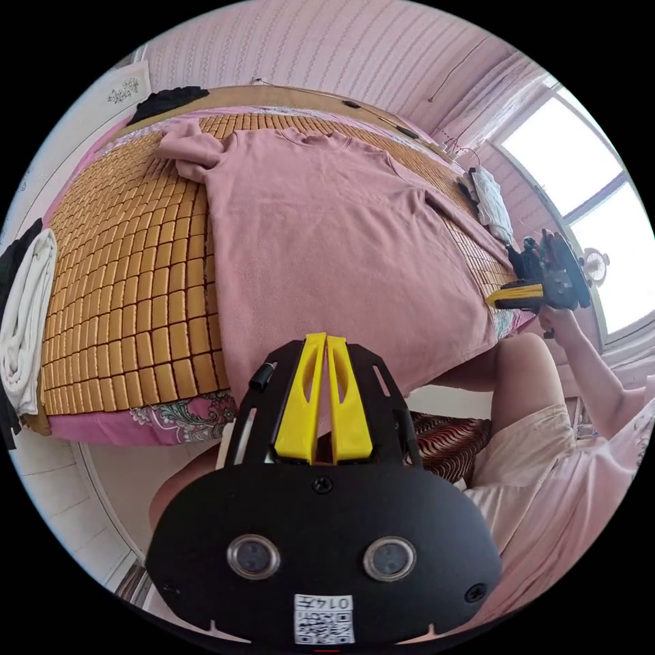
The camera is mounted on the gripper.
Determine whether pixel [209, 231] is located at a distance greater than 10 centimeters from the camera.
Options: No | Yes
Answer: Yes
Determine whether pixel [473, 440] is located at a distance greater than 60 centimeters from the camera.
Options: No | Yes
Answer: No
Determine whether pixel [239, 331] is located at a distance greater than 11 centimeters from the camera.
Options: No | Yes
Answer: Yes
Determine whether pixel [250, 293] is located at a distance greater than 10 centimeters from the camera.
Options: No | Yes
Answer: Yes
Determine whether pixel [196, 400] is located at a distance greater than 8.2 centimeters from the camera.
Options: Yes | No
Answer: Yes
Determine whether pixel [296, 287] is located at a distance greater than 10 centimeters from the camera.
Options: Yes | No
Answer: Yes
